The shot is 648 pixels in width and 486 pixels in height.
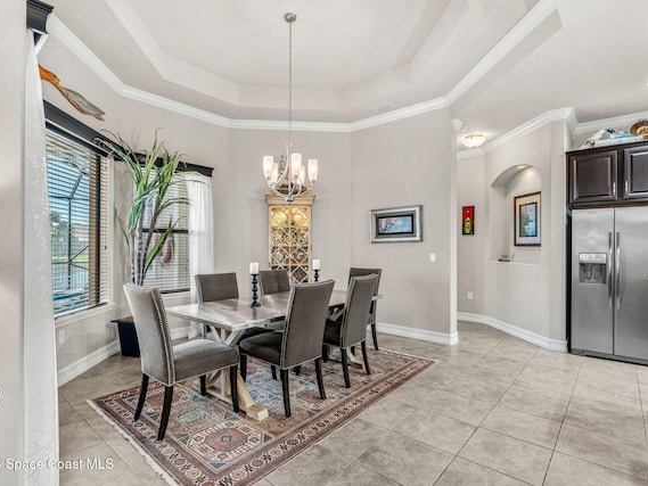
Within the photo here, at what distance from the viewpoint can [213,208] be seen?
4.73 m

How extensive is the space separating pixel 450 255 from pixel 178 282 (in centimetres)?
346

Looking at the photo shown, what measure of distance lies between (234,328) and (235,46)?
295cm

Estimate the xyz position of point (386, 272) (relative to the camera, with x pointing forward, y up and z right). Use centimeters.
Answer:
(482, -42, 88)

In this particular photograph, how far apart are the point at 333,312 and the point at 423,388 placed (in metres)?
1.09

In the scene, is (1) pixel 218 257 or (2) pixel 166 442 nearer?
(2) pixel 166 442

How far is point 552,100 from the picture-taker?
3.77 m

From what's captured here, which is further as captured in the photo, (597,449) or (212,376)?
(212,376)

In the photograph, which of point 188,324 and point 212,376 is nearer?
point 212,376

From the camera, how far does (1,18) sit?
56.0 inches

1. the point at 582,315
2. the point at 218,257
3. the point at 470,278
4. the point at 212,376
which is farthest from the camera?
the point at 470,278

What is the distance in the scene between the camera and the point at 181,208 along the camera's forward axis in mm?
4383

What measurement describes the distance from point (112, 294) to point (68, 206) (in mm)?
1094

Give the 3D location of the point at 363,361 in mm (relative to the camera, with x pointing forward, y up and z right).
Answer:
(3386, -1168, 391)

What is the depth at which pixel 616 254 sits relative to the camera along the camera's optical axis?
3700 millimetres

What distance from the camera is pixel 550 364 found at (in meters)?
3.60

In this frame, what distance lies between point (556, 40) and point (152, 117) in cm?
418

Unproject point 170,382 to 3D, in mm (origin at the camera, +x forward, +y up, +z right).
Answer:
(2133, -872, -958)

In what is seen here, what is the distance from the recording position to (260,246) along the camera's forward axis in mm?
4943

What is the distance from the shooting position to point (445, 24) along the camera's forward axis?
3.07m

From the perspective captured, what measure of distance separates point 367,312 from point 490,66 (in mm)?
2647

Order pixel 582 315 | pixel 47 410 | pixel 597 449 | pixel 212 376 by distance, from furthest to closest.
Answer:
1. pixel 582 315
2. pixel 212 376
3. pixel 597 449
4. pixel 47 410

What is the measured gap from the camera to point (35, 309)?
5.19 feet
